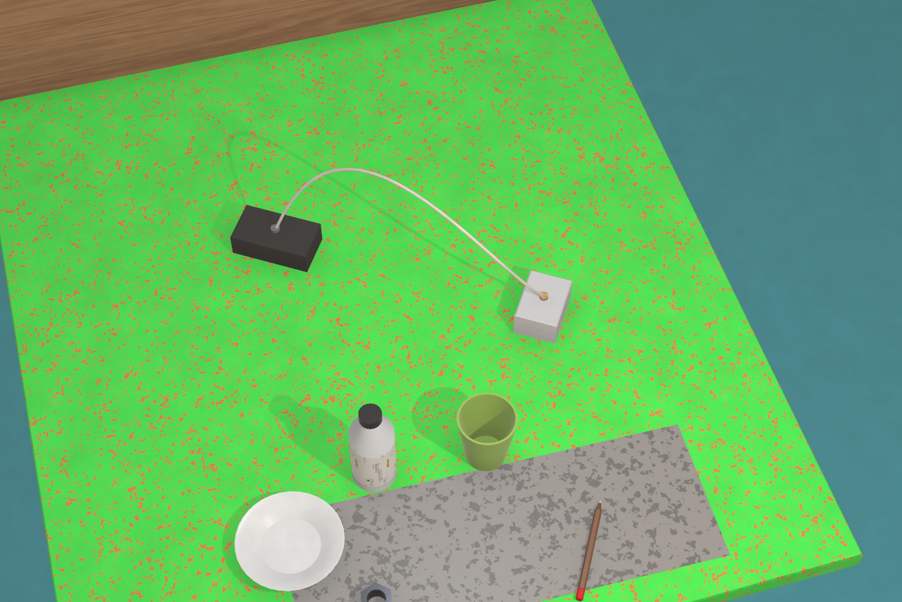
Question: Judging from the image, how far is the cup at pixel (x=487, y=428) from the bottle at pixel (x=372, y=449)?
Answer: 0.19 meters.

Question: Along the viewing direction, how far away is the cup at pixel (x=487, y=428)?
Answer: 2.07 meters.

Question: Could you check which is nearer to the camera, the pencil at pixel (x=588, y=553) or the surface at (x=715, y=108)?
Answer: The pencil at pixel (x=588, y=553).

